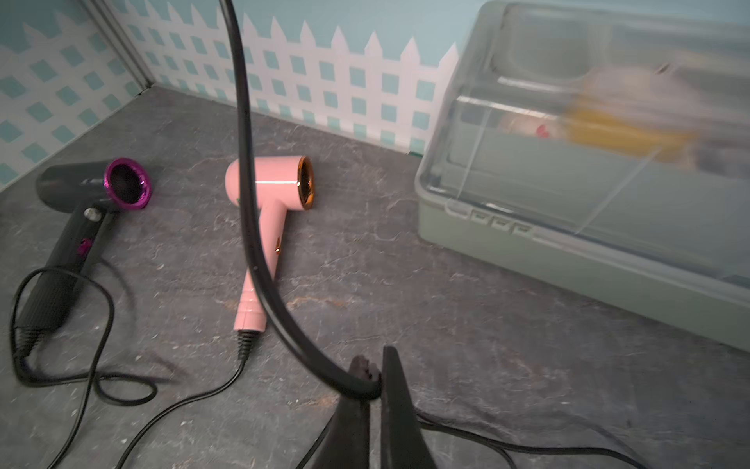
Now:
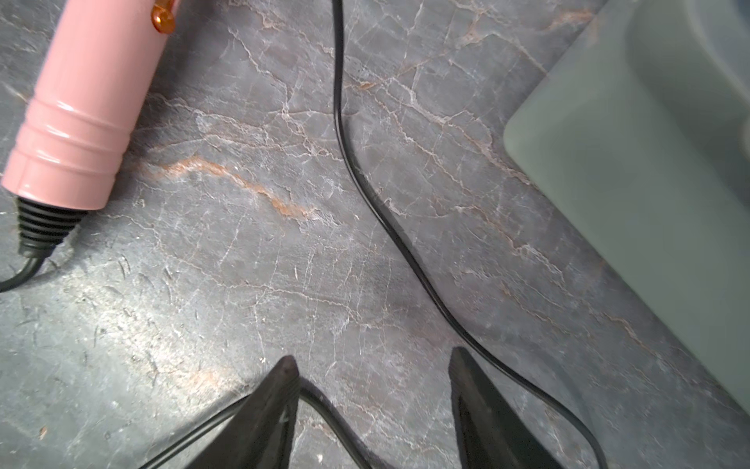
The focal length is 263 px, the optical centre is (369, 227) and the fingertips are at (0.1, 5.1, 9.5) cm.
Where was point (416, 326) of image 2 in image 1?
[419, 333]
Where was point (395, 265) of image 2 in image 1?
[397, 308]
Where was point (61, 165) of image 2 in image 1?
[253, 312]
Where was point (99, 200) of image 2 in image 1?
[264, 326]
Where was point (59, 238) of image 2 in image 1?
[250, 350]
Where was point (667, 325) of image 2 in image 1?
[549, 282]
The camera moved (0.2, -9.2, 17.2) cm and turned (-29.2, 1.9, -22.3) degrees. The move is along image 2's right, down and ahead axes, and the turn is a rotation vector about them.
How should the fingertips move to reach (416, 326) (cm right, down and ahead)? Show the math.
Same point in image 1: (419, 333)
Lens distortion: small
Corrected for the turn = (419, 333) rotated by (29.2, -1.9, 22.3) degrees = (391, 205)
Parallax in y = 205 - 326 = -121 px
Pixels from centre = 205 - 227 = -22 px
Depth = (focal length * move down - pixels from centre * move ahead) / parallax = (263 * (-9.2) - (-22) * 17.2) / (-121) = (-2419.6 - (-378.4)) / (-121) = -2041.2 / (-121) = 16.9 cm
Right of the camera: about 3.1 cm
Down from the camera: about 6.0 cm
From the fingertips = (right, down, depth) - fingertips = (3.1, 6.0, 16.9) - (0.1, 5.1, 9.5) = (3.0, 0.9, 7.4) cm
Between the fingers? no
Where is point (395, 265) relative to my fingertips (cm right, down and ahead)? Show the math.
Same point in image 1: (397, 308)
Lens distortion: small, but non-square pixels can throw off triangulation
Estimated depth: about 16.3 cm
Right of the camera: about 1.7 cm
Down from the camera: about 2.2 cm
From the fingertips = (right, down, depth) - fingertips = (1.7, 2.2, 16.3) - (0.1, 5.1, 9.5) = (1.6, -2.9, 6.8) cm
Between the fingers? no
